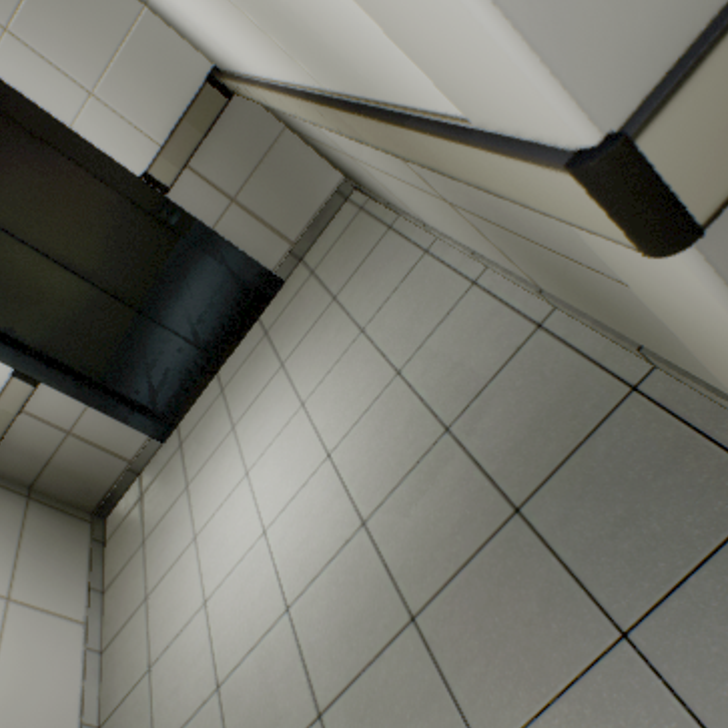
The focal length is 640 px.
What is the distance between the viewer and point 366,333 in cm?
327

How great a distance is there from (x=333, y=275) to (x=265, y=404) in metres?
0.88

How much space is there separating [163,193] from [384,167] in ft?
6.64

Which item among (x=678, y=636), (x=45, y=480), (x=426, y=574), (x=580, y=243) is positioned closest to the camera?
(x=580, y=243)

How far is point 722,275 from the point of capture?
0.90m

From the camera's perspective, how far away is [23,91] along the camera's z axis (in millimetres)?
3464

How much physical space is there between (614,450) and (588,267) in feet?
2.21

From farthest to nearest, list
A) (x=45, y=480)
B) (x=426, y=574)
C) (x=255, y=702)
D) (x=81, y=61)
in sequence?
(x=45, y=480), (x=81, y=61), (x=255, y=702), (x=426, y=574)

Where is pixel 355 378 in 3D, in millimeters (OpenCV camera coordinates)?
(-52, 75, 3128)

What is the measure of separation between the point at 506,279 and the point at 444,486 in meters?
0.90

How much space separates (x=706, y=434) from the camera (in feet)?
5.73

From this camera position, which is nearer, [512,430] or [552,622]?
[552,622]

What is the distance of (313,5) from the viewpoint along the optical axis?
44.9 inches

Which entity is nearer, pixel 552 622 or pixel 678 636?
pixel 678 636

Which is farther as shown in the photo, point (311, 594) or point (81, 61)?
point (81, 61)

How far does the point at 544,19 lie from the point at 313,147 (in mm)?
3397

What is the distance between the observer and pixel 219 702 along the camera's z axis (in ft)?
8.55

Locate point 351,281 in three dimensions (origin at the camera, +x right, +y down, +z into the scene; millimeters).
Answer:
(-85, -459, 3680)

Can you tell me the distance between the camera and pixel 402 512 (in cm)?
241

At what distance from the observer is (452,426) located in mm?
2455

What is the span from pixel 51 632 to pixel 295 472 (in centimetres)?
188

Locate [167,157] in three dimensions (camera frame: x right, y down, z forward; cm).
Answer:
(-119, -123, 381)

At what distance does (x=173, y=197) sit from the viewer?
3965 millimetres
